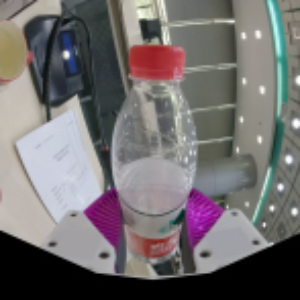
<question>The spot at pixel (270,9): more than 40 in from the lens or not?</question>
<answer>yes</answer>
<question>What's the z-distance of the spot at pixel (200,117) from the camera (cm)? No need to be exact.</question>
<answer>557</answer>
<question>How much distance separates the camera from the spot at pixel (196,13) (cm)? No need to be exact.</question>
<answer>340</answer>
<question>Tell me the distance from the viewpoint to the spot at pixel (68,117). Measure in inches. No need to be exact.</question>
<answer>15</answer>
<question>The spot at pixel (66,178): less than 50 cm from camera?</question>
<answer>yes</answer>
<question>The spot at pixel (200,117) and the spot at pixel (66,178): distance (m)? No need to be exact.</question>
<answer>5.63</answer>
